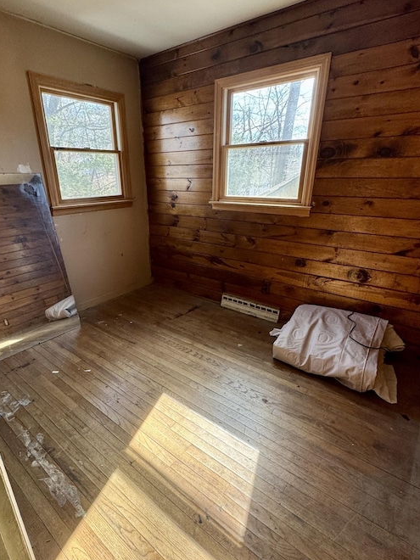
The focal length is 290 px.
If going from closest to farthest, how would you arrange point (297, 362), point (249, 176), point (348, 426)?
point (348, 426)
point (297, 362)
point (249, 176)

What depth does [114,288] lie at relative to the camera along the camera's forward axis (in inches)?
130

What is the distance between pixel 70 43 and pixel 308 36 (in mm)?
1910

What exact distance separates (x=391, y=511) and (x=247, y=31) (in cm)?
317

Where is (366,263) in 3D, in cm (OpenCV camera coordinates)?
(117, -12, 230)

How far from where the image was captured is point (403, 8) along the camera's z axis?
1869 mm

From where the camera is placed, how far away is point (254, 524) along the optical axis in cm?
122

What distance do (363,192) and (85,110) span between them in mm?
2504

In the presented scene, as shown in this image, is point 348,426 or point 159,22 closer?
point 348,426

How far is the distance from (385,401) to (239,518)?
121 centimetres

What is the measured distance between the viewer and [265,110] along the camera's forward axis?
8.07ft

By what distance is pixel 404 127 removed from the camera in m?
2.01

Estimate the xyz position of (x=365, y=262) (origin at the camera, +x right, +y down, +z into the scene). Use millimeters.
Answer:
(1156, -127, 2305)

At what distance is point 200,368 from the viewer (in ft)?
7.05

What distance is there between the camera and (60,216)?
260cm

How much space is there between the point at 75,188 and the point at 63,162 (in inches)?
9.8

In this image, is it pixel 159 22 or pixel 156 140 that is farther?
pixel 156 140

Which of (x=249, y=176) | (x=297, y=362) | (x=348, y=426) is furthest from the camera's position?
(x=249, y=176)

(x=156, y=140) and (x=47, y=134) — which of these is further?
(x=156, y=140)

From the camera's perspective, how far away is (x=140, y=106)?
313 centimetres

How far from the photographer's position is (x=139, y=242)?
3.46m

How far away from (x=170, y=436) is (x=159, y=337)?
3.43ft

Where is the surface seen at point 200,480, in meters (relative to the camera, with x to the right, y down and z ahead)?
(-0.05, 0.97, 1.37)
